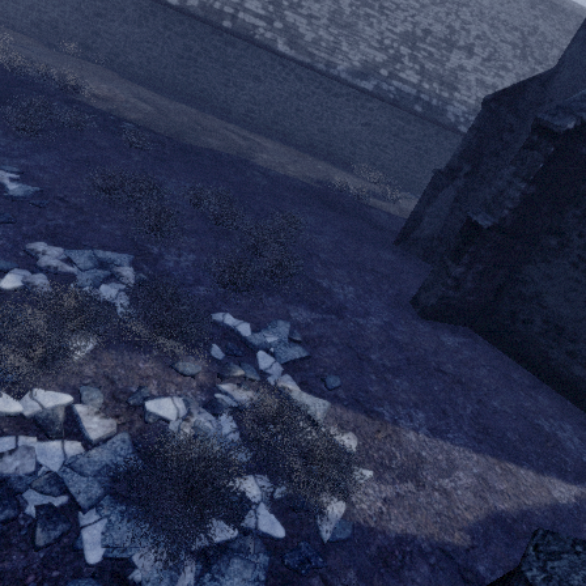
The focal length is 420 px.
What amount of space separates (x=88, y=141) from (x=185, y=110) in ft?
21.6

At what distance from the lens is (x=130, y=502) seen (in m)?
3.63

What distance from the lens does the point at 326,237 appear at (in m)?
10.7

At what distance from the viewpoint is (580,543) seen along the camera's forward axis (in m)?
2.10

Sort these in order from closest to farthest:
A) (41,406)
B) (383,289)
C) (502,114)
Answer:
(41,406)
(383,289)
(502,114)

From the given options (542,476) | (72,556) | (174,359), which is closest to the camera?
(72,556)

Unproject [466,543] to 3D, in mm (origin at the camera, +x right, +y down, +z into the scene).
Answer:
(1973, 2864, 4613)

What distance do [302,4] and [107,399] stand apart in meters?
17.9

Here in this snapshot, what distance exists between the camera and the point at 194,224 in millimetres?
8668

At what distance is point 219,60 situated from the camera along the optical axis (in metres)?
16.8

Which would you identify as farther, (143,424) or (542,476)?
(542,476)

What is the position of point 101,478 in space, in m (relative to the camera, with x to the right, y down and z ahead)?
(-1.74, 1.69, 3.69)

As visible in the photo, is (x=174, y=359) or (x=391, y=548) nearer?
(x=391, y=548)

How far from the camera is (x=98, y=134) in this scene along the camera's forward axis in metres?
10.9

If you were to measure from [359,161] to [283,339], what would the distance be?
13821 mm

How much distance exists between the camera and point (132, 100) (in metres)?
14.5

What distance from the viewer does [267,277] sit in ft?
25.0

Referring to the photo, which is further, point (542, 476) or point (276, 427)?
point (542, 476)

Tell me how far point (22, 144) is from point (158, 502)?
27.6 feet

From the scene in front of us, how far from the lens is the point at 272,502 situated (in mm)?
4078

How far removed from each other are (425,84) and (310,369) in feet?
51.3

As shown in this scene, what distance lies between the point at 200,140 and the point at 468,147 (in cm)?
794

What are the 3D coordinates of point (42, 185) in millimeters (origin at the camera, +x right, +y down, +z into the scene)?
(-4595, -1951, 7778)
